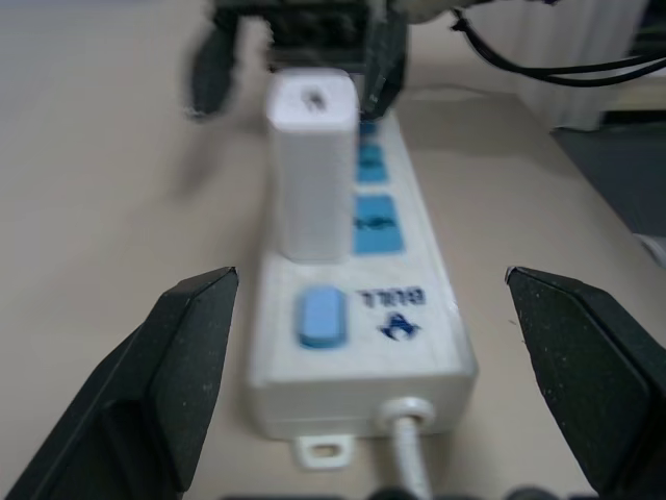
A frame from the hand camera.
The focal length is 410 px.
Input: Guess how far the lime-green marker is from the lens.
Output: I don't see a lime-green marker.
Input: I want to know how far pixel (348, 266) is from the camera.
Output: Maybe 13.0 cm.
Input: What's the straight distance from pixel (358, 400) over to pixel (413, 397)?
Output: Straight line: 1.5 cm.
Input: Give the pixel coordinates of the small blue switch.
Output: (319, 316)
